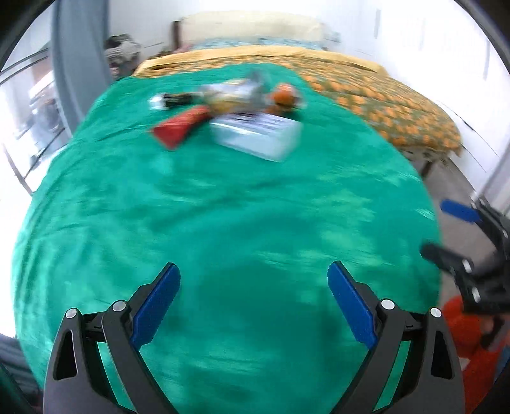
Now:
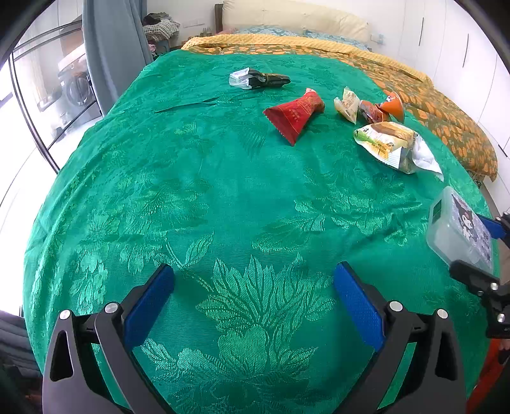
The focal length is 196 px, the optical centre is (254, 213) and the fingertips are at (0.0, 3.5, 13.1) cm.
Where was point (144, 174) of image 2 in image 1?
[82, 186]
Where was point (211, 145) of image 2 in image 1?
[122, 160]
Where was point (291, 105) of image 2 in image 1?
[174, 120]
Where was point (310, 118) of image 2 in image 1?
[194, 126]
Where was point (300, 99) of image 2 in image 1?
[185, 113]
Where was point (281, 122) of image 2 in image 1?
[165, 135]
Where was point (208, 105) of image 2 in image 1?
[132, 129]
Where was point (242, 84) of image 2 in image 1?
[160, 107]
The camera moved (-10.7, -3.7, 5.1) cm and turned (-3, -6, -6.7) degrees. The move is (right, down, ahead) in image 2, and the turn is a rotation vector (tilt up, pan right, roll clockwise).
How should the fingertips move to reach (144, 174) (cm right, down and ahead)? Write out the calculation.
Match in image 1: (82, 186)
Lens distortion: too large to triangulate
Depth ≈ 16.0 cm
Right of the camera ≈ -10.3 cm
Down from the camera ≈ -3.7 cm
Offset = (right, down, depth) - fingertips = (-10.3, -3.7, 16.0) - (0.0, 3.5, 13.1) = (-10.3, -7.2, 2.9) cm
If I closed now, would that point be between the fingertips? no
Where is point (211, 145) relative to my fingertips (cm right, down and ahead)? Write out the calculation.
Match in image 1: (122, 160)
Lens distortion: too large to triangulate
Depth ≈ 18.2 cm
Right of the camera ≈ -4.2 cm
Down from the camera ≈ -6.7 cm
Offset = (right, down, depth) - fingertips = (-4.2, -6.7, 18.2) - (0.0, 3.5, 13.1) = (-4.2, -10.2, 5.1) cm
If I closed now, would that point be between the fingertips? no
